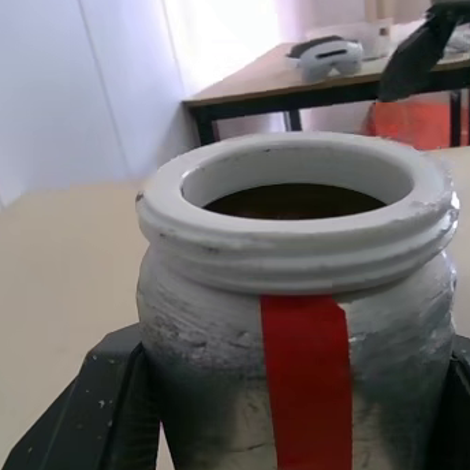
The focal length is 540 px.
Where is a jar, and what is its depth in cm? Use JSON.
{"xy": [294, 298], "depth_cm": 6.3}
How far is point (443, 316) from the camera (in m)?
0.070
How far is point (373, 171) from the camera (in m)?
0.079
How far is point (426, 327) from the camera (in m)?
0.067
